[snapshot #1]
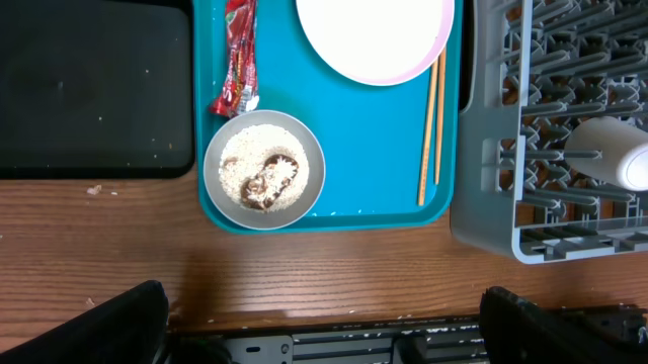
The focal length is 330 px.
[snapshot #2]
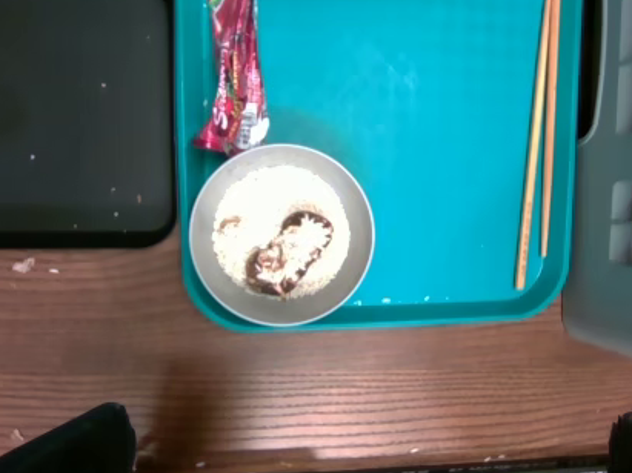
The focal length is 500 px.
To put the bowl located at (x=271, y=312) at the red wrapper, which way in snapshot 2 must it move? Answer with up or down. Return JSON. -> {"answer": "up"}
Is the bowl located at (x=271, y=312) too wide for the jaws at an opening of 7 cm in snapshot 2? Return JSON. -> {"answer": true}
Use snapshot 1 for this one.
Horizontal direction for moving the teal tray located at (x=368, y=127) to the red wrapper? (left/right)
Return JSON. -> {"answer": "left"}
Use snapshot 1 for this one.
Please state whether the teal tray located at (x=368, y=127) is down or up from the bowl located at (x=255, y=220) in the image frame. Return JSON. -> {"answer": "up"}
